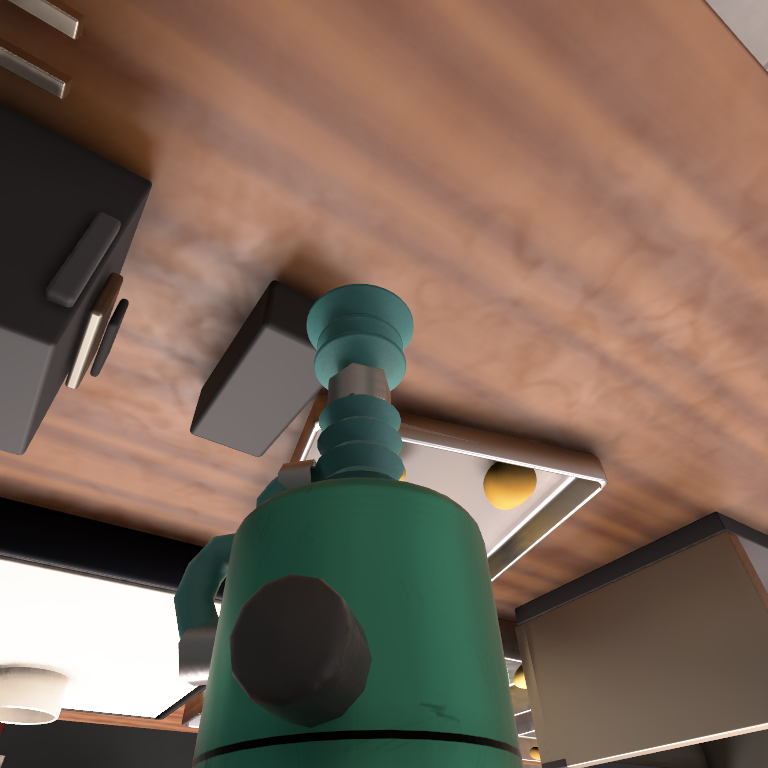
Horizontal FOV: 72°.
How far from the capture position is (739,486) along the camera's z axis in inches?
20.31

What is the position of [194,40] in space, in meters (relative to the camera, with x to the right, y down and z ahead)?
(-0.084, -0.153, 0.236)

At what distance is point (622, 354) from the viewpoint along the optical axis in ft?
1.26

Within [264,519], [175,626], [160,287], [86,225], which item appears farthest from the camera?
[175,626]

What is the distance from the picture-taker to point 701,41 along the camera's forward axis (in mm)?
242

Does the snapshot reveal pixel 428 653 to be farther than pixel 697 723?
No

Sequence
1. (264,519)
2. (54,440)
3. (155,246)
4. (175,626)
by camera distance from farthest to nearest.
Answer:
1. (175,626)
2. (54,440)
3. (155,246)
4. (264,519)

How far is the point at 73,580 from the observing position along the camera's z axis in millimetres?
506

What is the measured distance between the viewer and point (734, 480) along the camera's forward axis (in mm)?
508

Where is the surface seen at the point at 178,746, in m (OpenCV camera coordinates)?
(-0.766, 1.352, 1.977)

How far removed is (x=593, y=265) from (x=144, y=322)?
29.0 centimetres

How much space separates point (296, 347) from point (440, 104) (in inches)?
5.83

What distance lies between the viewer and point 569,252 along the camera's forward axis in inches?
12.60

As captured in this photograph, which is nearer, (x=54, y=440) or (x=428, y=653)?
(x=428, y=653)

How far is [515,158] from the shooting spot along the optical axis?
278 millimetres

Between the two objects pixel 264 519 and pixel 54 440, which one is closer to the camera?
pixel 264 519

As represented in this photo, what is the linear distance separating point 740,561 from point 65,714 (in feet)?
4.02

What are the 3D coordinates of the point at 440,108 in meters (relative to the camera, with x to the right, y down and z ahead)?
(0.028, -0.135, 0.259)

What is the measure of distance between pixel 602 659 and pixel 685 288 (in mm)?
448

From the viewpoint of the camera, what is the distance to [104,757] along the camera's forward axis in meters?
1.84

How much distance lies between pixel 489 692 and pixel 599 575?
2.140 ft

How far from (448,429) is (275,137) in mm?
246

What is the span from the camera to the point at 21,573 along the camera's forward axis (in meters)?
0.49
